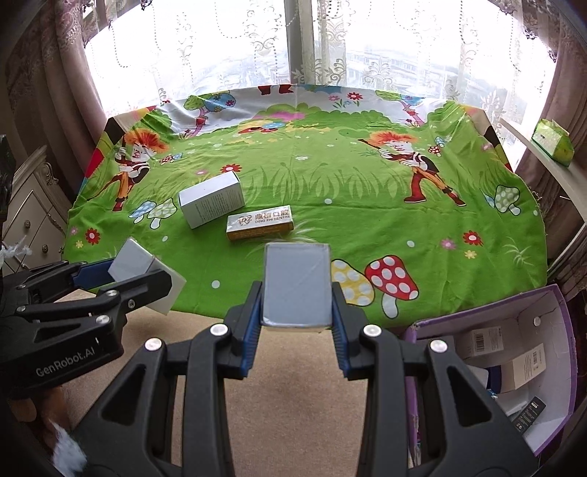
The spot at <369, 192> vs the spot at <236, 366>: how much deeper into the scene is the first? Measure in meters. Answer: It's 0.250 metres farther away.
Measure how much further back the spot at <286, 376> is relative to the spot at <116, 319>. Measure in meters. Answer: It's 0.076 metres deeper.
Do you think the spot at <212, 237> or the spot at <409, 125> is closer to the camera? Answer: I'd say the spot at <212, 237>.
Any idea how far the spot at <409, 125> is from the spot at <369, 192>? Measure in meters. Answer: They're about 0.321 metres apart.
Find the depth of the spot at <146, 126>. Measure in meters. Answer: Its depth is about 0.457 metres.
